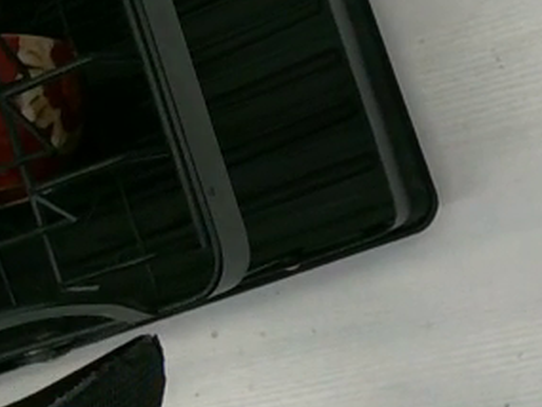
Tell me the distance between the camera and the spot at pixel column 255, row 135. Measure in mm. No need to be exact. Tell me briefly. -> Estimated at 428 mm.
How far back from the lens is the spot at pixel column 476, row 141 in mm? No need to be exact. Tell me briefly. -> About 410 mm.
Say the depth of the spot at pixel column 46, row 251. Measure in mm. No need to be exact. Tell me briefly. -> Depth: 467 mm.
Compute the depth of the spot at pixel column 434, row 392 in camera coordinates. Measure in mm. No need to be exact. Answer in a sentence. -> It's roughly 425 mm from the lens.
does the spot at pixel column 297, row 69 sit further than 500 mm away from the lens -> No
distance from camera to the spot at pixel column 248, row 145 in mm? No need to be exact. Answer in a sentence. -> Its depth is about 430 mm.
